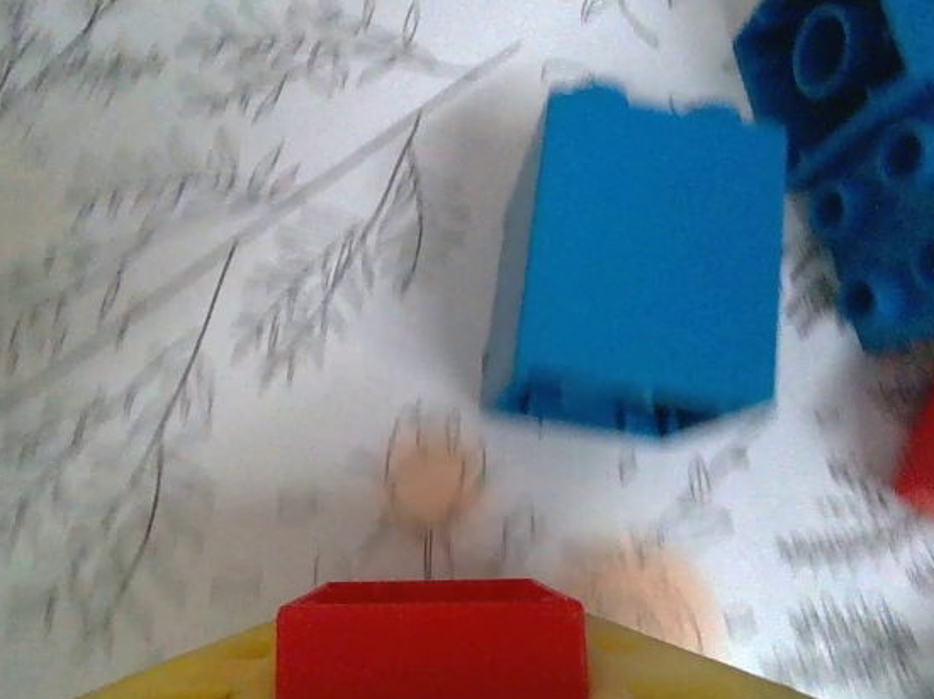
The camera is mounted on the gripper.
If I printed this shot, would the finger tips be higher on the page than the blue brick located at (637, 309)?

No

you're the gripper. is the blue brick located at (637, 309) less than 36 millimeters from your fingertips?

No

